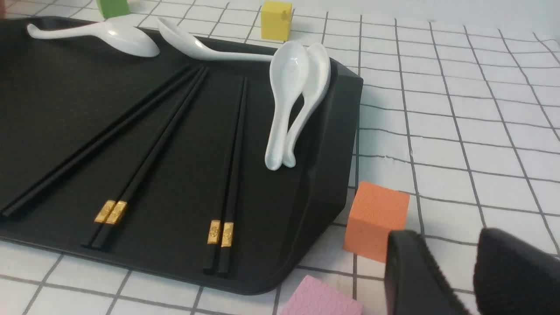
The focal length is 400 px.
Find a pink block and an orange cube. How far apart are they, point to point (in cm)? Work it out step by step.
Pink block: pixel (323, 299), depth ≈ 23.1 cm
Orange cube: pixel (376, 217), depth ≈ 27.0 cm
Gap in the image plane ≈ 5.8 cm
Depth gap = 27.0 - 23.1 = 3.9 cm
Distance = √(gap in the image plane² + depth gap²) = √(5.8² + 3.9²) = 7.0 cm
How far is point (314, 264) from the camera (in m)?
0.285
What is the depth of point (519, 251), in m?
0.093
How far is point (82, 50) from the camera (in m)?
0.511
